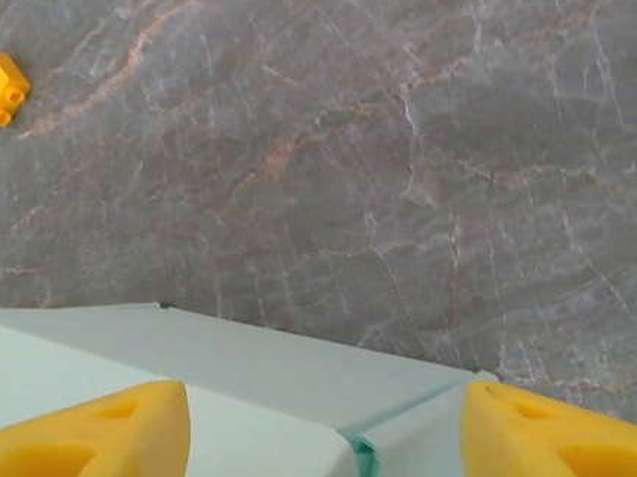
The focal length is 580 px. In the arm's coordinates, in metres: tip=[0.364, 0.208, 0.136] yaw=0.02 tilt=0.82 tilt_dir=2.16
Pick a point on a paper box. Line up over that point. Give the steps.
Paper box: pixel (325, 446)
Going straight down, the gripper lands at: (502, 358)
Offset right in the image ≈ -0.008 m
Offset up in the image ≈ -0.010 m
Image right, in the arm's axes = (cos(yaw), sin(yaw)) = (cos(0.02), sin(0.02)) = (1.000, 0.020)
Image up, in the arm's axes = (-sin(yaw), cos(yaw)) = (-0.020, 1.000)
Move = offset right × image right + offset up × image up = -0.008 × (1.000, 0.020) + (-0.010) × (-0.020, 1.000) = (-0.008, -0.010) m
New position = tip + move = (0.364, 0.208) + (-0.008, -0.010) = (0.356, 0.198) m
Length of the move = √((-0.008)² + (-0.010)²) = 0.013 m
Already lined up (within 0.02 m)? 0.013 < 0.02, so yes
